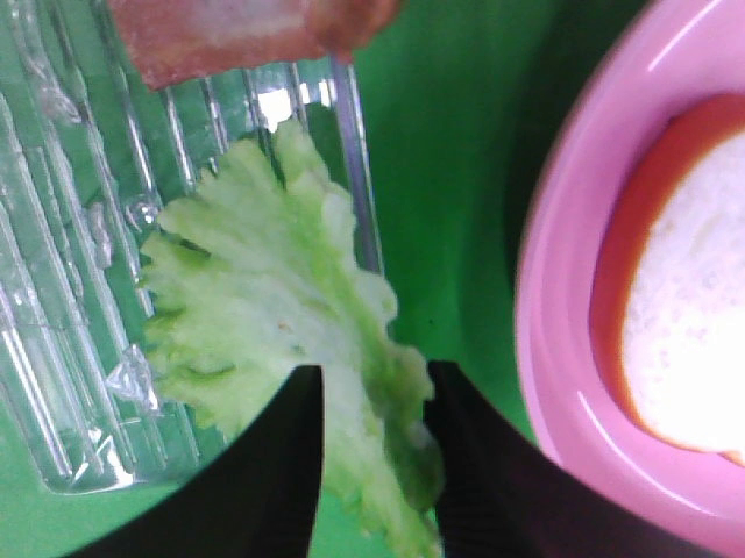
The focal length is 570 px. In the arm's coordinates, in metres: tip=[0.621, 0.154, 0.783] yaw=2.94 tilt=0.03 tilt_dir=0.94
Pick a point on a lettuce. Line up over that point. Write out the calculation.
Lettuce: at (254, 278)
Spot straight below the gripper: (369, 297)
Gap right in the picture ~ -0.031 m
Gap up in the picture ~ 0.011 m
Picture right, in the arm's axes = (cos(yaw), sin(yaw)) = (cos(2.94), sin(2.94)) = (-0.980, 0.200)
Picture up, in the arm's axes = (-sin(yaw), cos(yaw)) = (-0.200, -0.980)
Move = gap right * picture right + gap up * picture up = -0.031 * (-0.980, 0.200) + 0.011 * (-0.200, -0.980) = (0.028, -0.017) m
Target = tip + move = (0.621, 0.154) + (0.028, -0.017) = (0.649, 0.137) m
Length of the move = sqrt(0.028**2 + (-0.017)**2) = 0.033 m
Already lined up (within 0.02 m)? 0.033 >= 0.02, so no
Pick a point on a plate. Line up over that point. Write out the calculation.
Plate: at (679, 55)
Spot straight below the gripper: (369, 297)
Gap right in the picture ~ 0.069 m
Gap up in the picture ~ 0.069 m
Picture right, in the arm's axes = (cos(yaw), sin(yaw)) = (cos(2.94), sin(2.94)) = (-0.980, 0.200)
Picture up, in the arm's axes = (-sin(yaw), cos(yaw)) = (-0.200, -0.980)
Move = gap right * picture right + gap up * picture up = 0.069 * (-0.980, 0.200) + 0.069 * (-0.200, -0.980) = (-0.081, -0.054) m
Target = tip + move = (0.621, 0.154) + (-0.081, -0.054) = (0.540, 0.100) m
Length of the move = sqrt((-0.081)**2 + (-0.054)**2) = 0.097 m
Already lined up (within 0.02 m)? 0.097 >= 0.02, so no
